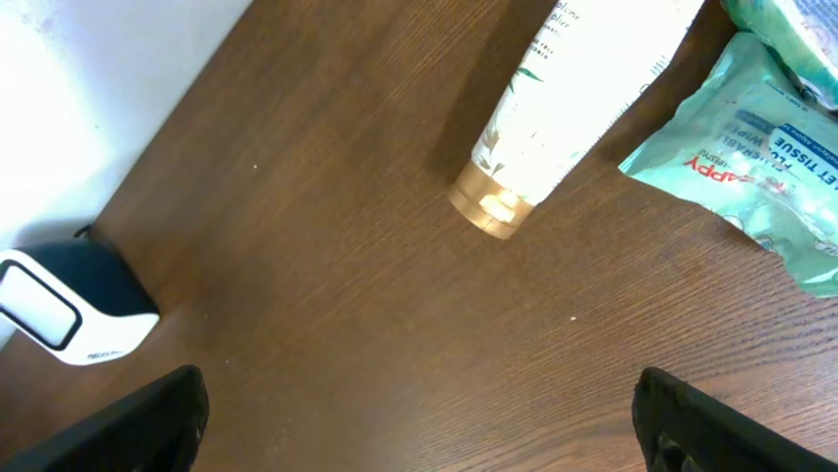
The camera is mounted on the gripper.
- Ranking the objects by how close they appear to the image's bottom edge, closest first, does the packet seen at 740,156 rank above the tube seen at 606,41?
- Yes.
- If I tell you to grab whichever is farther left in the image, which do you take, the packet seen at 740,156 or the tube seen at 606,41?
- The tube.
- In a left-right mirrored copy of this photo, which side shows the packet seen at 740,156, right or left?
- Left.
- For the longest reach from an image edge to the tube seen at 606,41, should the arm enter from the left or right edge?
- Left.
